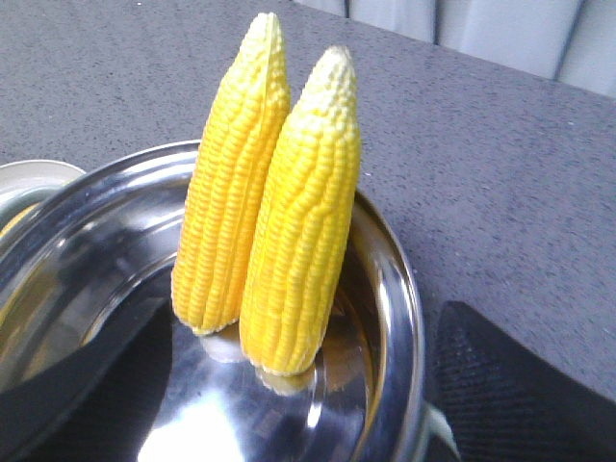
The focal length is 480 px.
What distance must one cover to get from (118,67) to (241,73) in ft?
1.406

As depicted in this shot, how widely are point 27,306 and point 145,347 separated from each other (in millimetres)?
209

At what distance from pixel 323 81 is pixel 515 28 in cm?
33.7

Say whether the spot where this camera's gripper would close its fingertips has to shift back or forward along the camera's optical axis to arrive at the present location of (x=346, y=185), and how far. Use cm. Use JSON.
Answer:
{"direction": "forward", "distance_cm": 10.0}

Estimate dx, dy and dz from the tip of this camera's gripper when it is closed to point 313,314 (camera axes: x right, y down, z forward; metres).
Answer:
(0.002, 0.021, 0.128)

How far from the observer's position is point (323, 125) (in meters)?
0.212

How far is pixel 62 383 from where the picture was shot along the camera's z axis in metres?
0.077

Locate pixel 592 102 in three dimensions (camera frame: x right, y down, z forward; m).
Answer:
(0.279, -0.112, 0.474)

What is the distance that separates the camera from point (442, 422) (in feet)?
0.930

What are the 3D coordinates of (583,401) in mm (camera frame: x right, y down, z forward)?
(44, 30, 77)

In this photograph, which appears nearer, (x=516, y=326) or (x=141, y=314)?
(x=141, y=314)

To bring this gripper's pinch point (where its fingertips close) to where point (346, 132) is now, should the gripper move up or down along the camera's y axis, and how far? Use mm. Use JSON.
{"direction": "up", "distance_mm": 68}

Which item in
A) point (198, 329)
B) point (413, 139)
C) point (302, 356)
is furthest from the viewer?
point (413, 139)

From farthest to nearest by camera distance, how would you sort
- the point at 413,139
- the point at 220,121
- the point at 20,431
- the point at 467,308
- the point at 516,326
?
the point at 413,139 > the point at 516,326 > the point at 220,121 > the point at 467,308 > the point at 20,431

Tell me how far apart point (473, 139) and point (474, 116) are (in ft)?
0.101

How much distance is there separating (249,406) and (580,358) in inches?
8.99

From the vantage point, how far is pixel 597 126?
45.5 cm

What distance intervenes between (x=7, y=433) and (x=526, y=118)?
0.496m

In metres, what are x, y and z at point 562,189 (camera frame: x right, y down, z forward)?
(0.220, -0.024, 0.418)

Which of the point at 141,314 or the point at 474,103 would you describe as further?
the point at 474,103

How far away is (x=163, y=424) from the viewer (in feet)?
0.991

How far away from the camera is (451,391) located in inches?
4.35

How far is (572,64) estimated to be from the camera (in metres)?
0.467

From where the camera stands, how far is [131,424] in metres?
0.096

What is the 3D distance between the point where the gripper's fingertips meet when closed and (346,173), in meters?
0.111

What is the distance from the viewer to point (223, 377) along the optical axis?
0.312m
